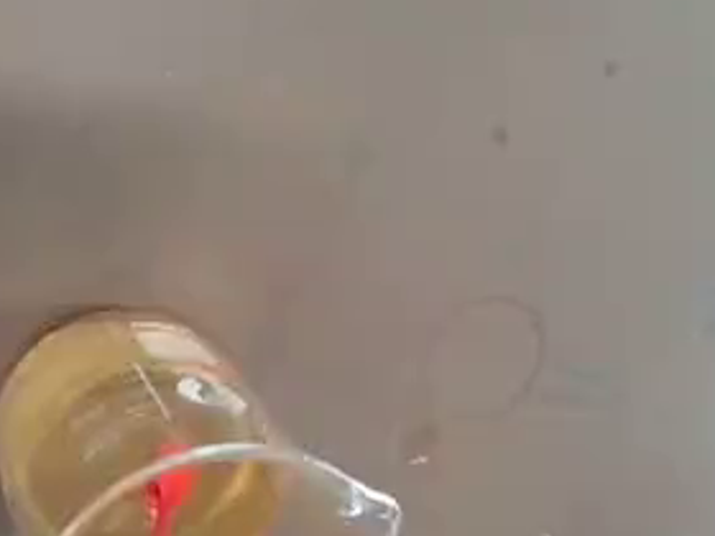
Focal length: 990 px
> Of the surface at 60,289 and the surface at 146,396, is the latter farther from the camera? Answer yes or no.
No.
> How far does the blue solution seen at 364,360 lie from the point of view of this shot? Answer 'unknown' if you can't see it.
unknown
